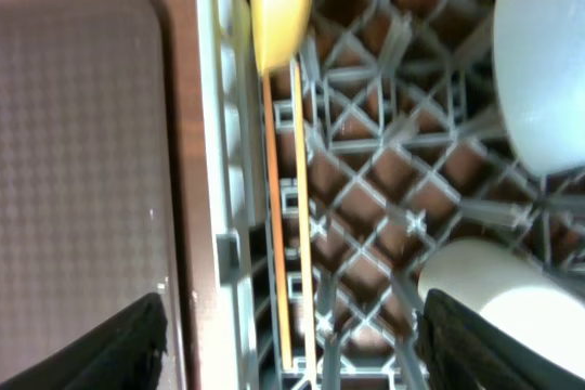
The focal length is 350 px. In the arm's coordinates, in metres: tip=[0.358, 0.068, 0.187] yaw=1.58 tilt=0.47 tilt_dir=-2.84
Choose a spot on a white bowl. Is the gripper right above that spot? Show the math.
White bowl: pixel (567, 77)
Where the gripper would land: (322, 241)
Gap right in the image ≈ 0.119 m
Gap up in the image ≈ 0.090 m
Image right, in the arm's axes = (cos(yaw), sin(yaw)) = (cos(1.58), sin(1.58)) = (-0.009, 1.000)
Image up, in the arm's axes = (-sin(yaw), cos(yaw)) = (-1.000, -0.009)
Move = gap right × image right + gap up × image up = 0.119 × (-0.009, 1.000) + 0.090 × (-1.000, -0.009) = (-0.091, 0.118) m
Goal = tip + move = (0.358, 0.068) + (-0.091, 0.118) = (0.267, 0.186) m
Length of the move = √((-0.091)² + 0.118²) = 0.149 m
Lined up (within 0.02 m)? 0.149 ≥ 0.02, so no
